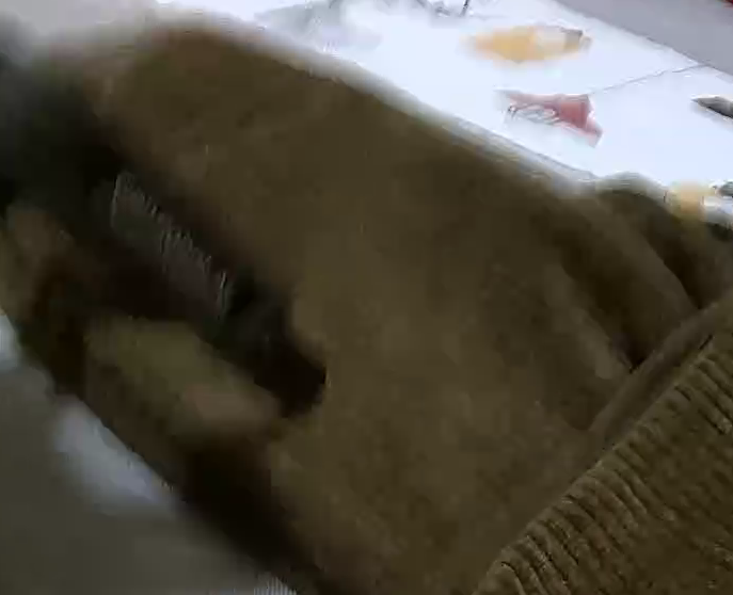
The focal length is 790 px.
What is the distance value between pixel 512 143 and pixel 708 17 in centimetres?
42.4

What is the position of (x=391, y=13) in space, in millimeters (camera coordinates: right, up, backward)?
(13, 225, -605)

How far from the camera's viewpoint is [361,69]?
496 mm

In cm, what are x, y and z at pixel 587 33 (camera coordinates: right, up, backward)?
(16.7, 21.7, -60.4)

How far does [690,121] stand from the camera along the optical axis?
473 mm

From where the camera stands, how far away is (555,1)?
0.671 metres

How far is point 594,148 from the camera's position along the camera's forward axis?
42.3cm

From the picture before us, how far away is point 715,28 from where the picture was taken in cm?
67.5

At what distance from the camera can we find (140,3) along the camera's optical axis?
638 millimetres

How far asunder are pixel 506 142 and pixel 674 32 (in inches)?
12.80

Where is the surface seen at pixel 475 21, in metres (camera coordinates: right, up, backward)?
(0.077, 0.217, -0.596)

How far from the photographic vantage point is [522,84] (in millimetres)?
495

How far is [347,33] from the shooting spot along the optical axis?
21.95 inches

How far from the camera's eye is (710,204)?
383 mm
